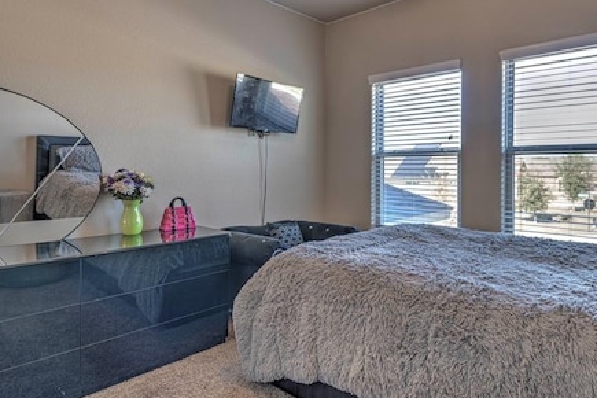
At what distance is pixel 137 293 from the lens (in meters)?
2.37

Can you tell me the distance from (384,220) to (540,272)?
87.6 inches

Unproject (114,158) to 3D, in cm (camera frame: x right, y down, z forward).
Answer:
(-126, -29, 280)

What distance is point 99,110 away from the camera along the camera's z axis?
2710 millimetres

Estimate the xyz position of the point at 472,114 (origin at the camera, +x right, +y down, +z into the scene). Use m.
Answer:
(1.48, -0.72, 3.03)

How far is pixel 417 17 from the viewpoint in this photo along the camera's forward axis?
3310mm

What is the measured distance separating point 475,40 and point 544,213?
59.4 inches

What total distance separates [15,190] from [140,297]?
989 mm

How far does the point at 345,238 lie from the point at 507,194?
1.54 m

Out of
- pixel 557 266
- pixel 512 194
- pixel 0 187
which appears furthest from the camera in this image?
pixel 512 194

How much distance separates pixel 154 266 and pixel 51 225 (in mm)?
735

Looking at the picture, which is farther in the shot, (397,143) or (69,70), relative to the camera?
(397,143)

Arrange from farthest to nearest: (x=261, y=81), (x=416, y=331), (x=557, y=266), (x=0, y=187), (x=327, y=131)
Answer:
(x=327, y=131) → (x=261, y=81) → (x=0, y=187) → (x=557, y=266) → (x=416, y=331)

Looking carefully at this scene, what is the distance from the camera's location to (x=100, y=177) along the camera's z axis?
272 centimetres

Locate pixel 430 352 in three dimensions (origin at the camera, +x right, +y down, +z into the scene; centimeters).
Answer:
(47, 53, 133)

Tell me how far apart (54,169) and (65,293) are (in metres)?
0.89

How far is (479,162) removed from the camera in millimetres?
3023

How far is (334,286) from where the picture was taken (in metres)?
1.68

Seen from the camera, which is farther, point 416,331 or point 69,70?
point 69,70

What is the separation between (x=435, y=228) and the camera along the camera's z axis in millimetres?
2594

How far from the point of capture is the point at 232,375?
2.25 meters

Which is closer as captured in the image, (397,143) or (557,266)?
(557,266)

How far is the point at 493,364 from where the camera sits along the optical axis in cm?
118
